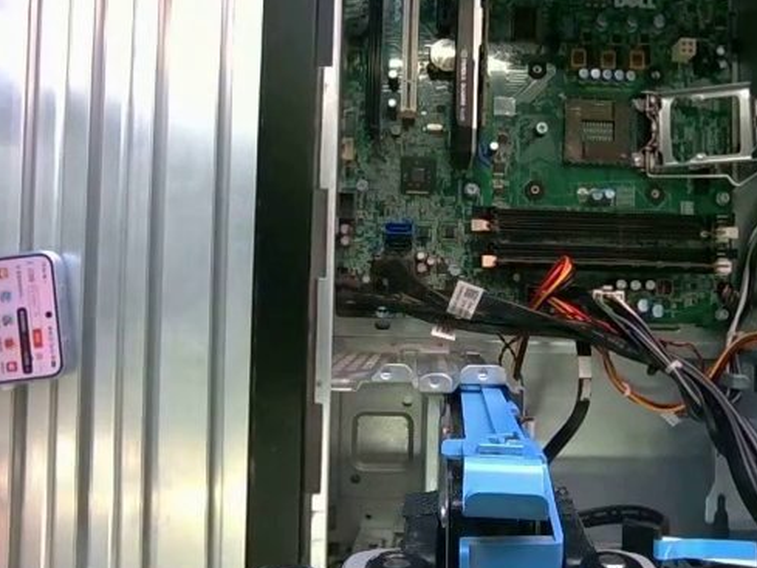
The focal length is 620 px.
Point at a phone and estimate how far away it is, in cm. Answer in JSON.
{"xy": [13, 297], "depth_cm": 36.4}
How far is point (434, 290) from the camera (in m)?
0.311
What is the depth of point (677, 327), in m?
0.380
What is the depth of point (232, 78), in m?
0.384
